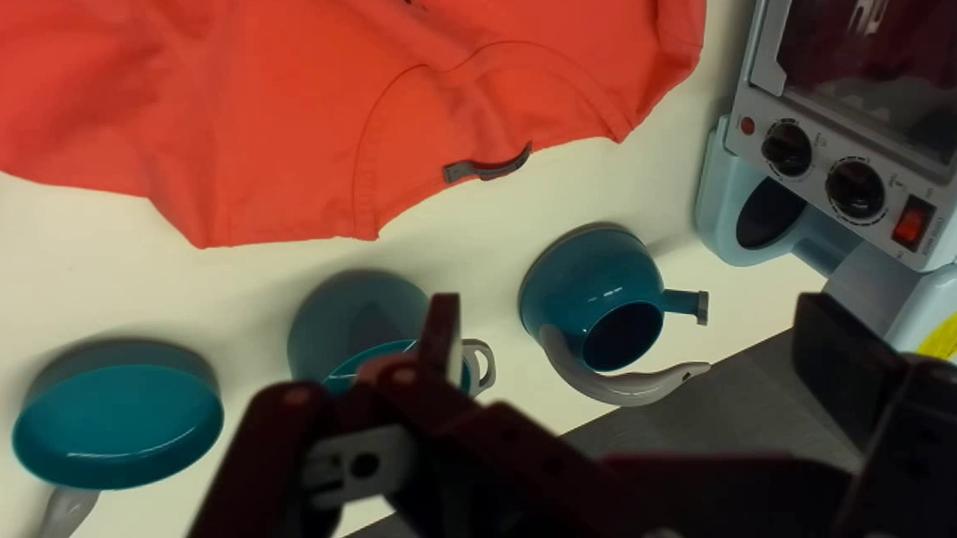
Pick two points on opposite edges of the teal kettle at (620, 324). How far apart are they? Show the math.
Physical size ≈ 15.0 cm
Opposite edges: (537, 258), (689, 379)
Size in the image = √((689 - 537)² + (379 - 258)²) = 194 px
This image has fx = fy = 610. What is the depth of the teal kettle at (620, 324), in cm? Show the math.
Depth = focal length · physical size / size in the image = 610 · 15.0 / 194 = 47.2 cm
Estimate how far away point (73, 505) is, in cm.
41.4
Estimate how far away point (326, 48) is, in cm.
33.5
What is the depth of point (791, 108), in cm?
42.6
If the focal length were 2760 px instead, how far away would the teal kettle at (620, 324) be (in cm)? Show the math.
Depth = focal length · physical size / size in the image = 2760 · 15.0 / 194 = 213.4 cm
